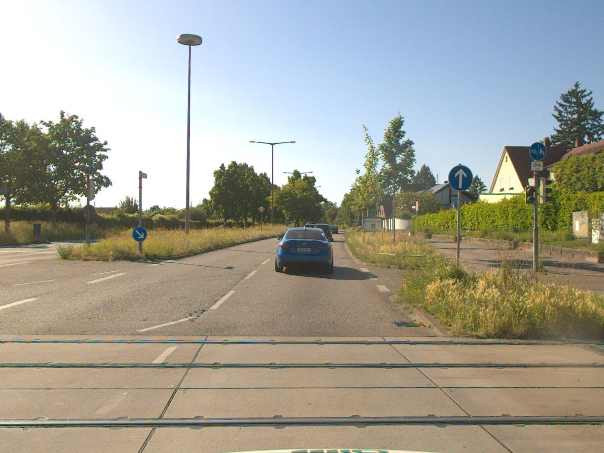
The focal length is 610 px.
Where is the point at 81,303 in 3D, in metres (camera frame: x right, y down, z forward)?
(-4.30, 1.43, 11.92)

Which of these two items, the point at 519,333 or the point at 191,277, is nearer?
the point at 519,333

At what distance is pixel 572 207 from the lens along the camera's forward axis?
2857 centimetres

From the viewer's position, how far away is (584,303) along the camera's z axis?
9.04m

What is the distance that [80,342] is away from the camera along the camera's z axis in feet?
27.0

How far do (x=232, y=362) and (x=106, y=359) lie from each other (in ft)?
4.97

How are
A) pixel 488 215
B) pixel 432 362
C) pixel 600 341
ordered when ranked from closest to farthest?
pixel 432 362 < pixel 600 341 < pixel 488 215

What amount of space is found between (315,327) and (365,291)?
5.62 metres

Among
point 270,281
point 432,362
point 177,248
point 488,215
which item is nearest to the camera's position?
point 432,362

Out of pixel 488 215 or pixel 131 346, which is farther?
pixel 488 215

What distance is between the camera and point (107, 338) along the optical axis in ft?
28.4

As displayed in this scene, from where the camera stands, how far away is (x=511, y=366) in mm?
7016

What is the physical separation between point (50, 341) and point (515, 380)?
6.00 meters

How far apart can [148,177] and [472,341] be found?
1947 cm

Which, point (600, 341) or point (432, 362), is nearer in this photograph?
point (432, 362)

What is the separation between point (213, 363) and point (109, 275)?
11.9 meters

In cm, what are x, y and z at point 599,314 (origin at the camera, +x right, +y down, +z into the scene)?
(459, 130, 937)

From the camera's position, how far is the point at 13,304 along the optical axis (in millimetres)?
11788

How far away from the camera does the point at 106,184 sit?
214 ft

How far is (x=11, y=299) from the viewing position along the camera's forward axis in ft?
40.8

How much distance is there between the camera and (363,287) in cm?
1599

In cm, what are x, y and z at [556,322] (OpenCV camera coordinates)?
(390, 140, 931)

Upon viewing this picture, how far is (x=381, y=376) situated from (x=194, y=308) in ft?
18.4
